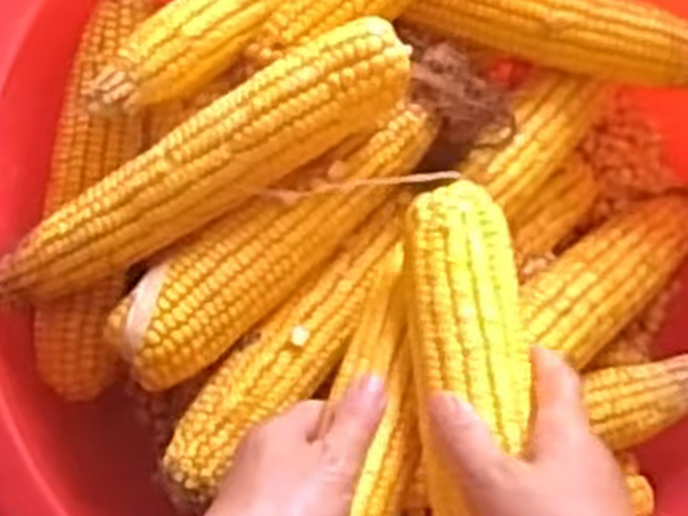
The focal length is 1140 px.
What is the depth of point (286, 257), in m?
0.586
